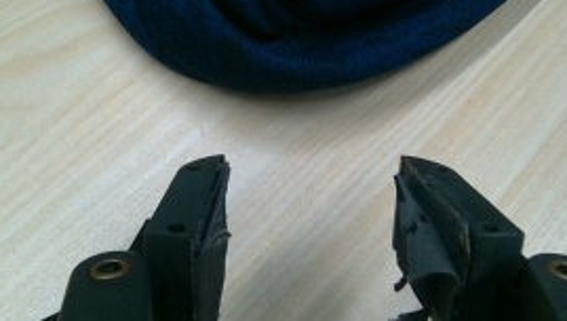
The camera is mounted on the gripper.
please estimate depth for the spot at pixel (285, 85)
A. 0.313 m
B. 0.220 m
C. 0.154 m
C
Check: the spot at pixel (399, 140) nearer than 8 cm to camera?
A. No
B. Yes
A
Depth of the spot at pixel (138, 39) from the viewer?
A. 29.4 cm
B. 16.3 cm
B
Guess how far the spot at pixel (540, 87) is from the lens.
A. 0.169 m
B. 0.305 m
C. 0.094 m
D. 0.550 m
A
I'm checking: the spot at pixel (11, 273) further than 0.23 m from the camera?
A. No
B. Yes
A
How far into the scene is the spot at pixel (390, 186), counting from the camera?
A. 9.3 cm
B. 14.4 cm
B
